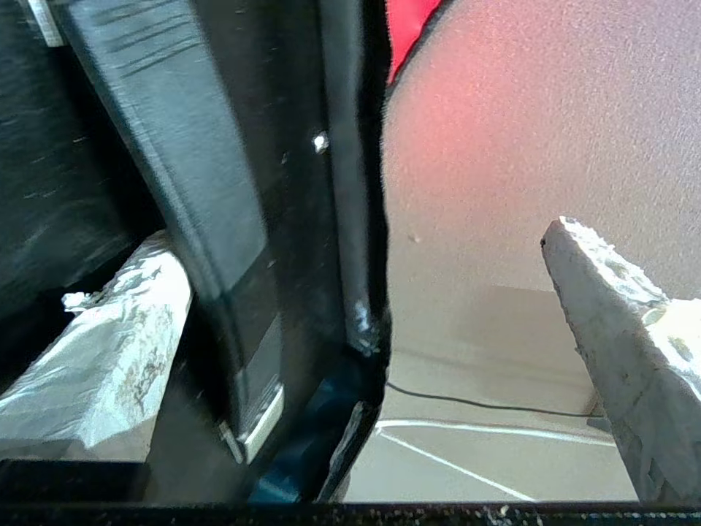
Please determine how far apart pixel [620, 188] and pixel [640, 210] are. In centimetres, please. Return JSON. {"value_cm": 2.4}
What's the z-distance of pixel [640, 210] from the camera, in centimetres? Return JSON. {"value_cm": 36.1}
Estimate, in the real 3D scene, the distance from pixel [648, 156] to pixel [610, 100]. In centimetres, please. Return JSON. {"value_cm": 5.0}
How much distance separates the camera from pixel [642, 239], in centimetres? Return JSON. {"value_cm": 37.3}
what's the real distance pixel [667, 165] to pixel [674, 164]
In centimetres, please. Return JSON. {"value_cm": 0.4}
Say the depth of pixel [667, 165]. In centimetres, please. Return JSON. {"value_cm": 33.3}
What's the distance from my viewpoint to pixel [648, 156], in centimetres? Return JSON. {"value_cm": 33.7}
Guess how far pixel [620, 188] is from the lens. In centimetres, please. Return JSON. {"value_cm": 35.7}
